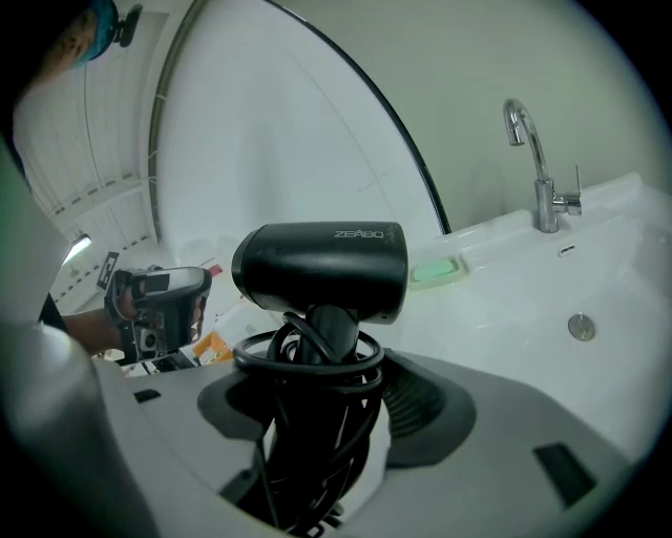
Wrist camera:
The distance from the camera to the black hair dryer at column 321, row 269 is 97 millimetres.
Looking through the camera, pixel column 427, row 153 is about 361 millimetres away.
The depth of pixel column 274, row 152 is 427 millimetres.
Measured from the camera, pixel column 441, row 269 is 294 millimetres away.
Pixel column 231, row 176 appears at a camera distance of 559 millimetres.
